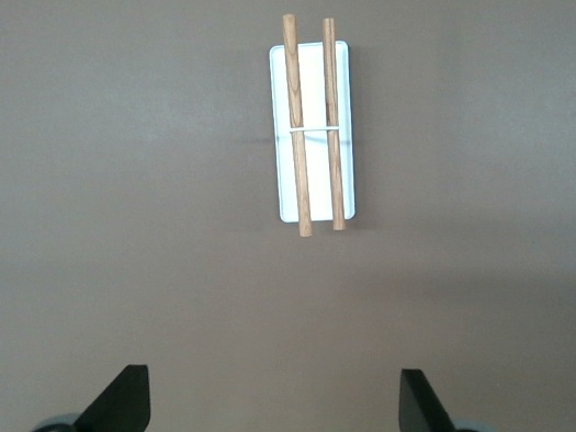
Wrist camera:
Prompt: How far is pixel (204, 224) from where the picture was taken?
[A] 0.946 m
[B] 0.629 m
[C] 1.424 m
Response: B

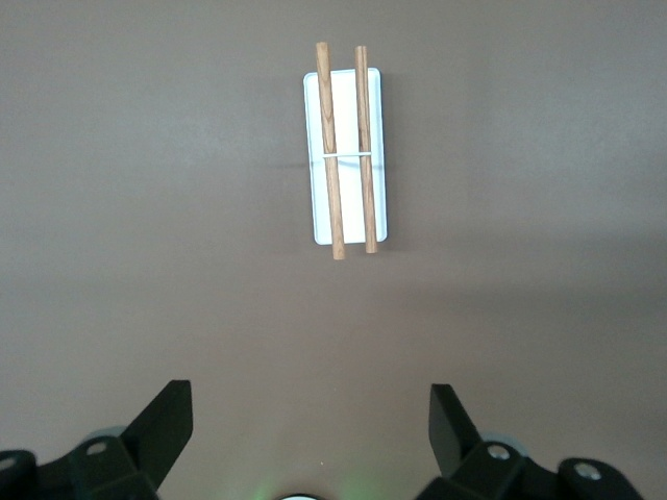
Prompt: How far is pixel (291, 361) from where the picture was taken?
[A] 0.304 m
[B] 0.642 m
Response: B

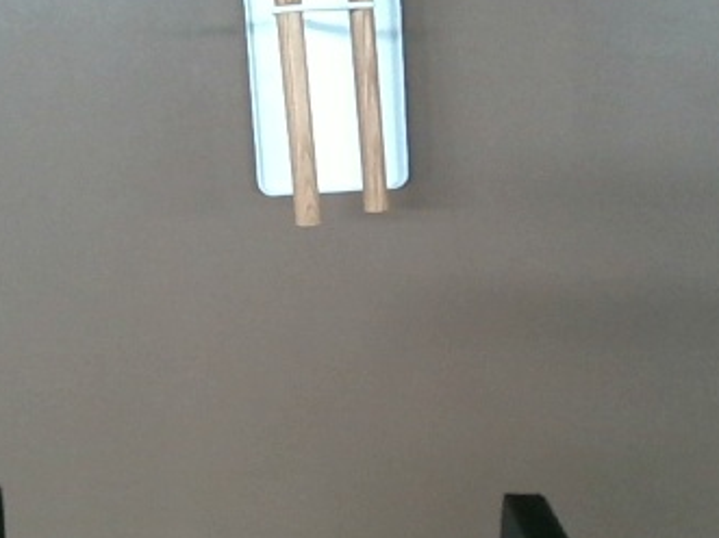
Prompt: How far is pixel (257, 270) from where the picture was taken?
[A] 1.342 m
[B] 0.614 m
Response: B

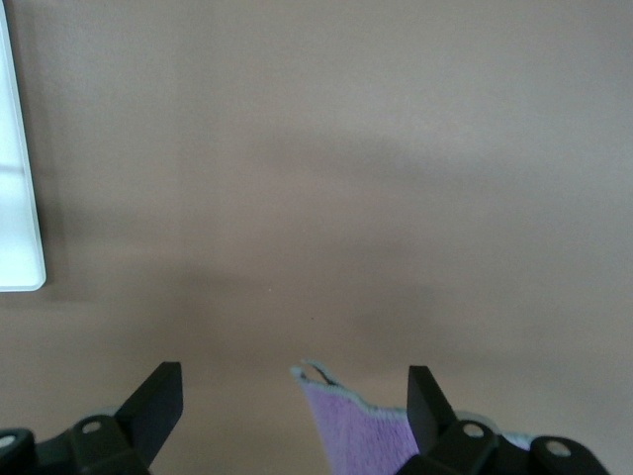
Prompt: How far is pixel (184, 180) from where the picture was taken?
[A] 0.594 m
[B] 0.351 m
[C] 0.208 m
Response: B

